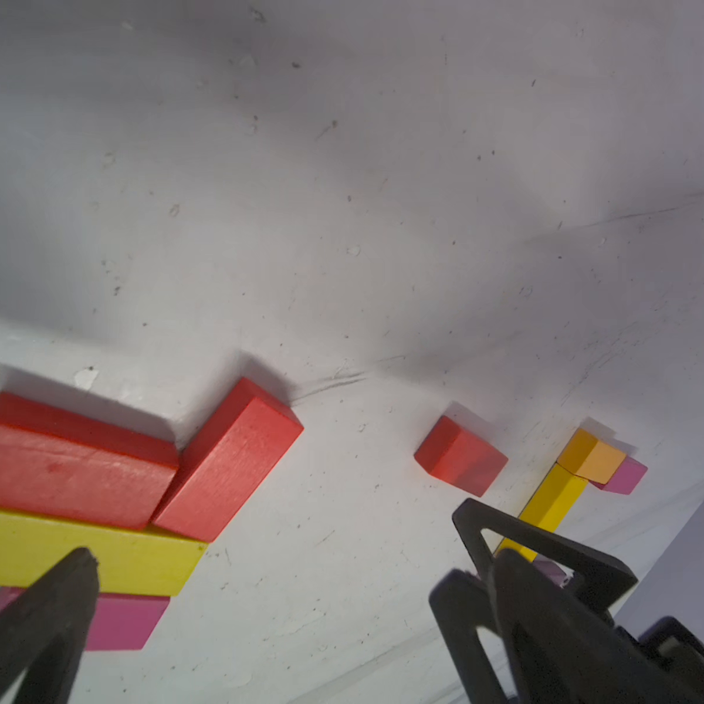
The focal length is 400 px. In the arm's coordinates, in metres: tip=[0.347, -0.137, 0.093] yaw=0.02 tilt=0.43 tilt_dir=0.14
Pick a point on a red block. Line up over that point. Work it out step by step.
Red block: pixel (250, 431)
Going straight down, the gripper lands at: (229, 428)
Error right in the image ~ 0.008 m
Error up in the image ~ -0.003 m
Image right, in the arm's axes = (cos(yaw), sin(yaw)) = (cos(0.02), sin(0.02)) = (1.000, 0.020)
Image up, in the arm's axes = (-sin(yaw), cos(yaw)) = (-0.020, 1.000)
Move = error right * image right + error up * image up = 0.008 * (1.000, 0.020) + (-0.003) * (-0.020, 1.000) = (0.008, -0.003) m
Goal = tip + move = (0.347, -0.137) + (0.008, -0.003) = (0.355, -0.140) m
Distance to move = sqrt(0.008**2 + (-0.003)**2) = 0.009 m
Lined up already (within 0.02 m)? 0.009 < 0.02, so yes
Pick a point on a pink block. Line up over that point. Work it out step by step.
Pink block: pixel (630, 473)
Going straight down, the gripper lands at: (229, 428)
Error right in the image ~ 0.335 m
Error up in the image ~ -0.143 m
Image right, in the arm's axes = (cos(yaw), sin(yaw)) = (cos(0.02), sin(0.02)) = (1.000, 0.020)
Image up, in the arm's axes = (-sin(yaw), cos(yaw)) = (-0.020, 1.000)
Move = error right * image right + error up * image up = 0.335 * (1.000, 0.020) + (-0.143) * (-0.020, 1.000) = (0.338, -0.136) m
Goal = tip + move = (0.347, -0.137) + (0.338, -0.136) = (0.685, -0.273) m
Distance to move = sqrt(0.338**2 + (-0.136)**2) = 0.364 m
Lined up already (within 0.02 m)? 0.364 >= 0.02, so no
